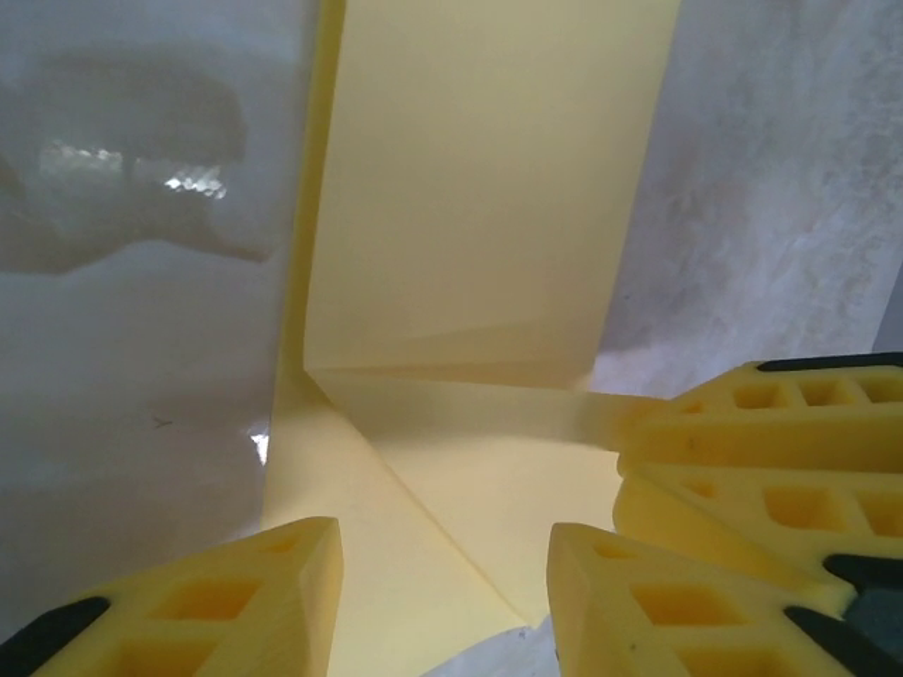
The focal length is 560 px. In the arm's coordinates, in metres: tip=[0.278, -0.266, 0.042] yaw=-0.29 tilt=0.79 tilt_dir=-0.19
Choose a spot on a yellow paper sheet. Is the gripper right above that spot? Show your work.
Yellow paper sheet: pixel (477, 127)
Spot straight below the gripper: (351, 477)
Offset right in the image ≈ 0.033 m
Offset up in the image ≈ 0.065 m
Image right, in the arm's axes = (cos(yaw), sin(yaw)) = (cos(-0.29), sin(-0.29)) = (0.958, -0.286)
Image up, in the arm's axes = (-sin(yaw), cos(yaw)) = (0.286, 0.958)
Move = offset right * image right + offset up * image up = 0.033 * (0.958, -0.286) + 0.065 * (0.286, 0.958) = (0.050, 0.053) m
New position = tip + move = (0.278, -0.266) + (0.050, 0.053) = (0.328, -0.213) m
Length of the move = sqrt(0.050^2 + 0.053^2) = 0.073 m
Lined up (within 0.02 m)? 0.073 >= 0.02, so no
